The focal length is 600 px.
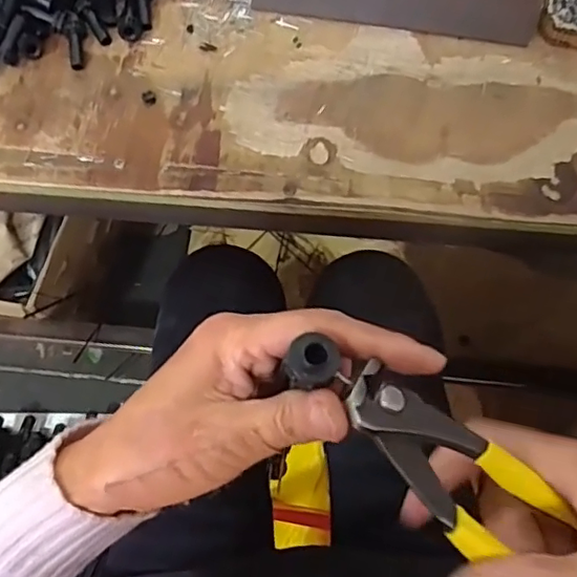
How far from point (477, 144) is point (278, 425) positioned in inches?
11.61

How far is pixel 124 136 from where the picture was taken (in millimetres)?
447

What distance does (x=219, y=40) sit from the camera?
470mm

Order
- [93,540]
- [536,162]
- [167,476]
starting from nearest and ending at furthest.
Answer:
1. [167,476]
2. [93,540]
3. [536,162]

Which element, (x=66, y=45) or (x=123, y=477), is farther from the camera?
(x=66, y=45)

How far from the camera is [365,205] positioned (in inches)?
16.48

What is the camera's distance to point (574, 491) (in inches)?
8.74

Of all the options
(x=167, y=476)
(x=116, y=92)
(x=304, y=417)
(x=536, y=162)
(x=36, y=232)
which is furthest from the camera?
(x=36, y=232)

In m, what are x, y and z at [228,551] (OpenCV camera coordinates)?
(-0.049, 0.216, 0.494)

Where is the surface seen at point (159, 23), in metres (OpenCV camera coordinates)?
(-0.102, -0.211, 0.477)

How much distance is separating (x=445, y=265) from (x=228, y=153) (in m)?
0.653

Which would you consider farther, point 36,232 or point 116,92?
point 36,232

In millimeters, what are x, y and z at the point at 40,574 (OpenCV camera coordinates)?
(-111, 128, 272)

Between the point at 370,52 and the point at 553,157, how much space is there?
0.159 m

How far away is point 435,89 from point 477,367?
28.48 inches

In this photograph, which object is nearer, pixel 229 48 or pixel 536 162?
pixel 536 162

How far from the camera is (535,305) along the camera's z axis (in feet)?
3.340

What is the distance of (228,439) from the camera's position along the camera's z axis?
22.6cm

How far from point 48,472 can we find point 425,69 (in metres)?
0.375

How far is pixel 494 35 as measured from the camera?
452 millimetres

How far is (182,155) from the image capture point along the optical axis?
43.9 centimetres

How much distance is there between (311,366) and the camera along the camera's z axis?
21.3cm

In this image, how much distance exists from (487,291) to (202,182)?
28.17 inches
